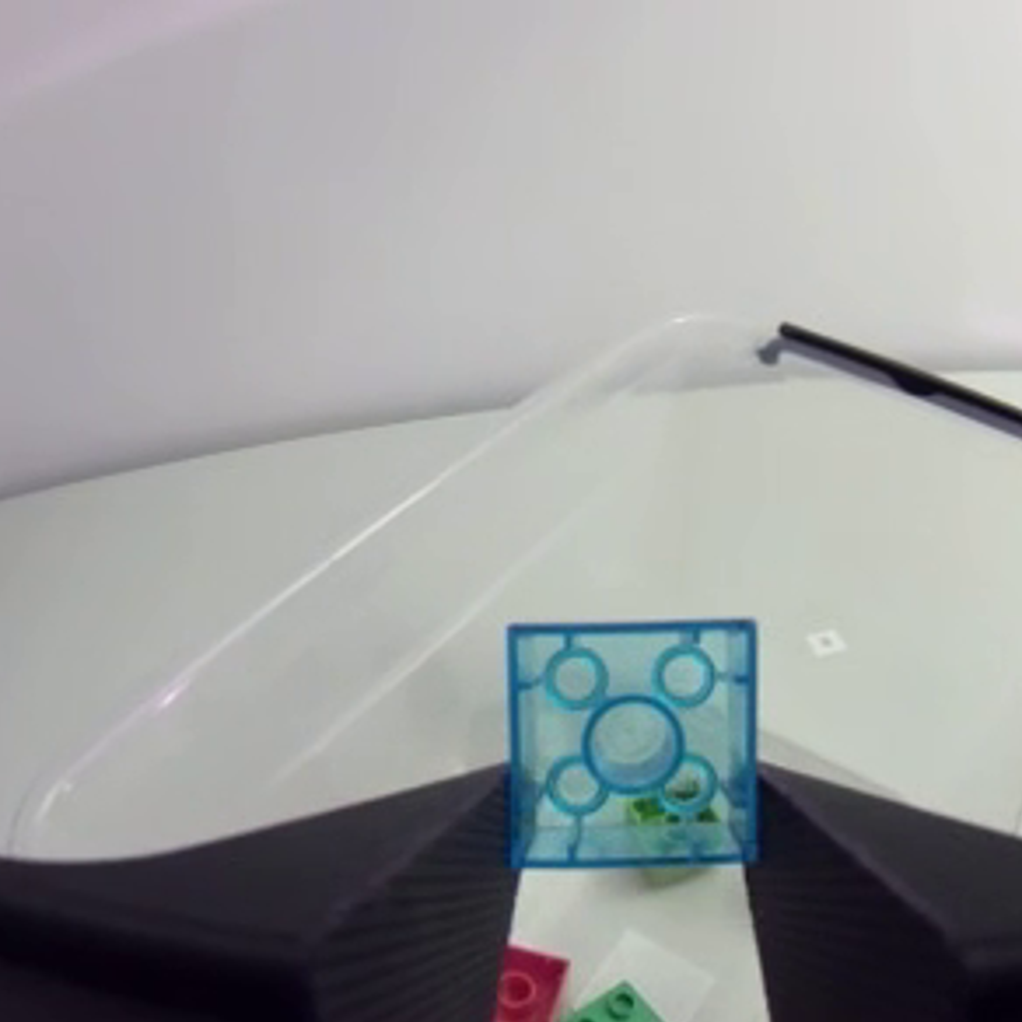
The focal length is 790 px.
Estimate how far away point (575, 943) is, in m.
0.280
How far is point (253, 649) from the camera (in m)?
0.158
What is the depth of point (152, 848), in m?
0.139
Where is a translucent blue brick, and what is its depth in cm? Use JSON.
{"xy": [631, 694], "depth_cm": 10.4}
